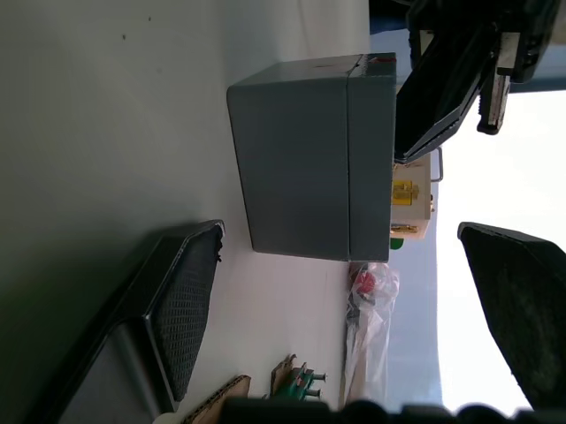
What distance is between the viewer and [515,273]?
0.244ft

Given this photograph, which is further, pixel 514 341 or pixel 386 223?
pixel 386 223

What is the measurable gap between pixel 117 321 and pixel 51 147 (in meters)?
0.03

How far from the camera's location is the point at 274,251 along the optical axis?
5.70 inches

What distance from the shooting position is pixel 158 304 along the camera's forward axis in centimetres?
6.0

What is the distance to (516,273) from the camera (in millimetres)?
74

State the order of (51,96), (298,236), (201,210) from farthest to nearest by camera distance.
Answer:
(298,236)
(201,210)
(51,96)

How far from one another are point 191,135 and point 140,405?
66 mm

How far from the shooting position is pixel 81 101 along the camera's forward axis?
6.5 cm

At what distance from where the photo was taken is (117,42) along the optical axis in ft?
0.24

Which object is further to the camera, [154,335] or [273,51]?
[273,51]

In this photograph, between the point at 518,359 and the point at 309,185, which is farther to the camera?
the point at 309,185

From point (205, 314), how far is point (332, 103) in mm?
70

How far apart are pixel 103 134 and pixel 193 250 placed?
3.0cm

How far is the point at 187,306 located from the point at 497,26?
164mm

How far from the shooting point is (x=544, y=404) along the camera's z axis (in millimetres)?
67

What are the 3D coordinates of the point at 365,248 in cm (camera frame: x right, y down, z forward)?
(3.1, 1.5, 13.1)

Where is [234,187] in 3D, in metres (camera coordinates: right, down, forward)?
(-0.018, -0.008, 0.126)

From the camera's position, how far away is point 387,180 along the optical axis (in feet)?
0.38

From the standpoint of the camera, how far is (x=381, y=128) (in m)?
0.11

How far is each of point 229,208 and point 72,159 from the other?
0.208ft

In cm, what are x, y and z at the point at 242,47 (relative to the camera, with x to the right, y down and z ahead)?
(-1.5, -6.1, 12.9)

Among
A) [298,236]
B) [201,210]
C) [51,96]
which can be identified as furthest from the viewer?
[298,236]
